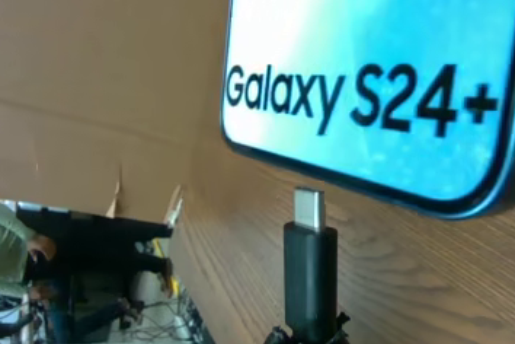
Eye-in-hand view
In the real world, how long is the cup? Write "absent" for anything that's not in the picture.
absent

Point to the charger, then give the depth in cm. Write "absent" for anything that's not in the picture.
(312, 274), 8.7 cm

